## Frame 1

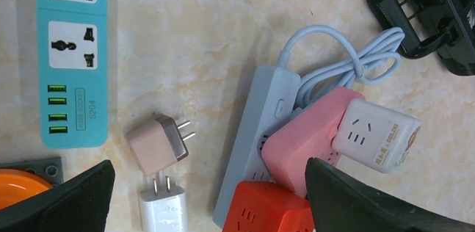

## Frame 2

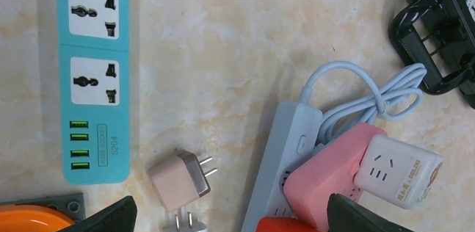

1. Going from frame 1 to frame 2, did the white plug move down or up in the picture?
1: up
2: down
2
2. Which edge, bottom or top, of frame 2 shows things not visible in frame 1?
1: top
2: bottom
1
